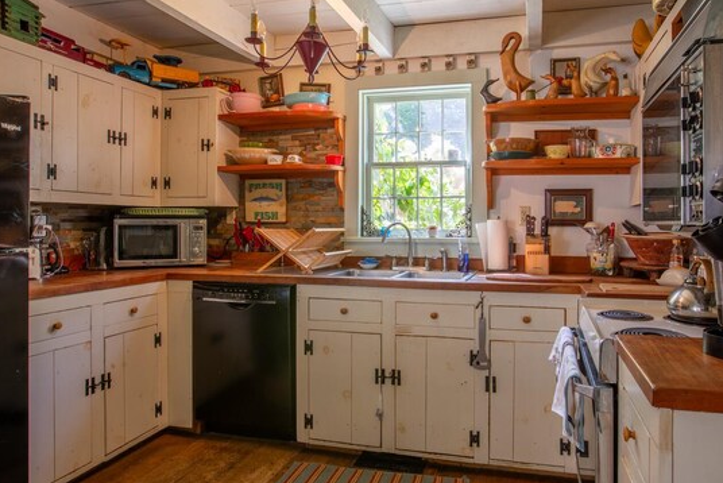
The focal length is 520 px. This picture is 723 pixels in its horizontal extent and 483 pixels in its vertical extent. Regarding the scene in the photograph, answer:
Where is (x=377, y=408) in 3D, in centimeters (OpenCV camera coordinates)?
(8, 88, 275)

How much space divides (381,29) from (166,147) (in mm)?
1602

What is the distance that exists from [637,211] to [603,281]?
0.63 m

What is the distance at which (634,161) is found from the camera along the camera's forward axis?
2827 millimetres

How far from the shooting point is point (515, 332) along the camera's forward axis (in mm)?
2579

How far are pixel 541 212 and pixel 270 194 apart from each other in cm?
180

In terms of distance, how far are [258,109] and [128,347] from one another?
1699 mm

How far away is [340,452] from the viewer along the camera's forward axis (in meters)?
2.85

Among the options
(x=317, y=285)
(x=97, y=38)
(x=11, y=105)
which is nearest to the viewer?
(x=11, y=105)

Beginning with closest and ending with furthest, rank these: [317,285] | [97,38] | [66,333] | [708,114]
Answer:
[708,114] → [66,333] → [317,285] → [97,38]

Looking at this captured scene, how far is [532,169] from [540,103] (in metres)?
0.38

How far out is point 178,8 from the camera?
2793 millimetres

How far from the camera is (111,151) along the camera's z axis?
125 inches

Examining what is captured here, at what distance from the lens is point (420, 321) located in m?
2.71

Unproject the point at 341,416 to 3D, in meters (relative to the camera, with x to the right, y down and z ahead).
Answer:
(-0.11, 0.94, 2.81)

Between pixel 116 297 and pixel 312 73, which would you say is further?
pixel 116 297

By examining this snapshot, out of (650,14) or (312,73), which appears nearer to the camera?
(312,73)

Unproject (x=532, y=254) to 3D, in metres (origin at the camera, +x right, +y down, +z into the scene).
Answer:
(0.99, 0.08, 3.06)

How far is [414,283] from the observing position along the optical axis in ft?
8.78

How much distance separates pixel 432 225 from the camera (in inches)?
135

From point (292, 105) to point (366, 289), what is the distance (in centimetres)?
138

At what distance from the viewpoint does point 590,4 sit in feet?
10.1

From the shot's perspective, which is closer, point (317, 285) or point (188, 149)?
point (317, 285)
